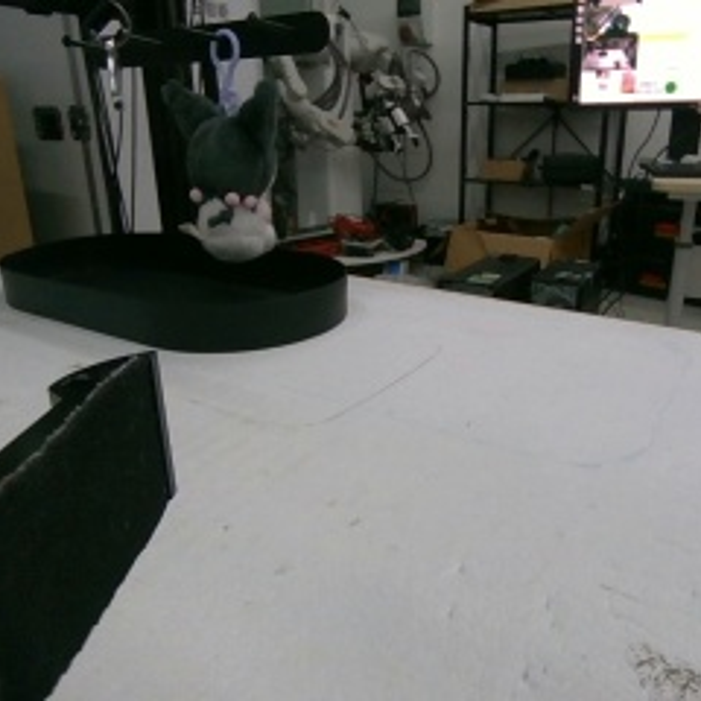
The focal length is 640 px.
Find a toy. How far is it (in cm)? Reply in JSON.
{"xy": [229, 156], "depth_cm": 44.6}
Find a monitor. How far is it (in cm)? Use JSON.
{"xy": [667, 51], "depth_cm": 153.7}
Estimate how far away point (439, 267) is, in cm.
323.1
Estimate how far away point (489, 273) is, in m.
1.779
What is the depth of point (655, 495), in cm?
24.1
